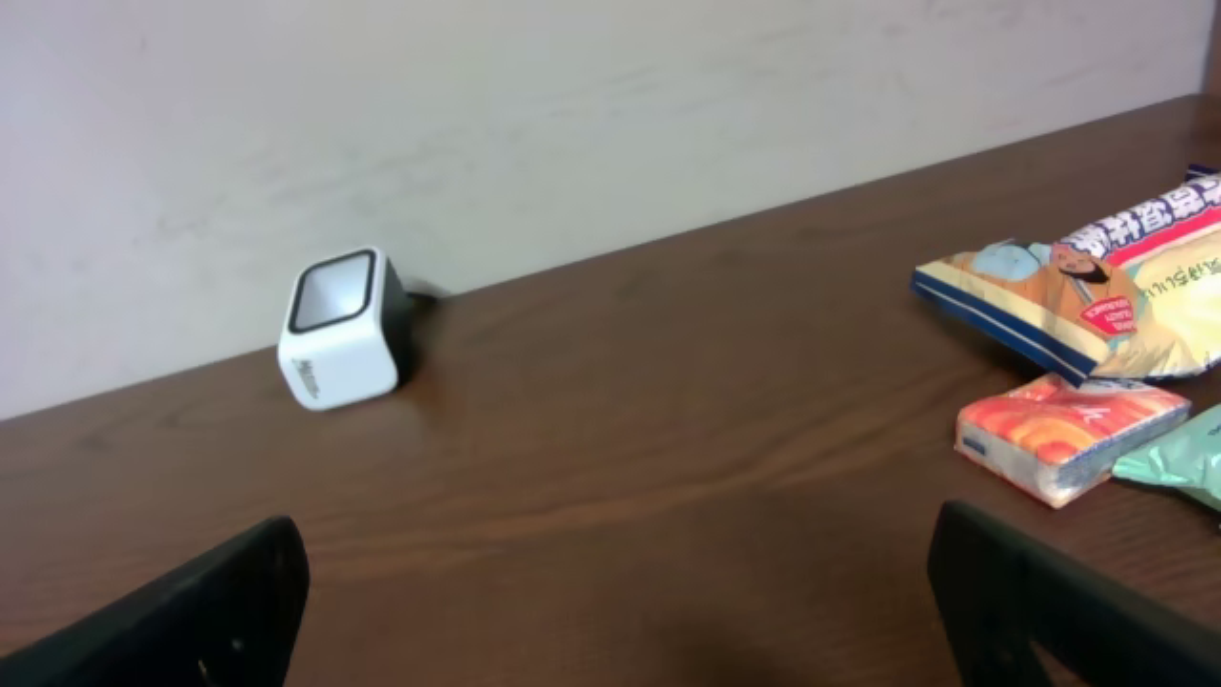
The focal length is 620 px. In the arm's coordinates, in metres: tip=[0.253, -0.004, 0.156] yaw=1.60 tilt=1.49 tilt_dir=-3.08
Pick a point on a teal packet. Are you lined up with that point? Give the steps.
Teal packet: pixel (1176, 460)
Going straight down, the gripper lands: below the image
Error right in the image ≈ 0.199 m
Error up in the image ≈ 0.131 m
Image right, in the arm's axes = (cos(yaw), sin(yaw)) = (cos(1.60), sin(1.60)) = (-0.029, 1.000)
Image up, in the arm's axes = (-sin(yaw), cos(yaw)) = (-1.000, -0.029)
Move = error right · image right + error up · image up = 0.199 · (-0.029, 1.000) + 0.131 · (-1.000, -0.029) = (-0.137, 0.195) m
Target = tip + move = (0.253, -0.004) + (-0.137, 0.195) = (0.116, 0.191) m
Length of the move = √((-0.137)² + 0.195²) = 0.238 m
Lined up (within 0.02 m)? 0.238 ≥ 0.02, so no
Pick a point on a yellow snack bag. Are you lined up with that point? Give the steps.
Yellow snack bag: pixel (1099, 302)
Going straight down, the gripper lands: below the image
Error right in the image ≈ 0.199 m
Error up in the image ≈ 0.185 m
Image right, in the arm's axes = (cos(yaw), sin(yaw)) = (cos(1.60), sin(1.60)) = (-0.029, 1.000)
Image up, in the arm's axes = (-sin(yaw), cos(yaw)) = (-1.000, -0.029)
Move = error right · image right + error up · image up = 0.199 · (-0.029, 1.000) + 0.185 · (-1.000, -0.029) = (-0.191, 0.194) m
Target = tip + move = (0.253, -0.004) + (-0.191, 0.194) = (0.062, 0.190) m
Length of the move = √((-0.191)² + 0.194²) = 0.272 m
Lined up (within 0.02 m)? 0.272 ≥ 0.02, so no
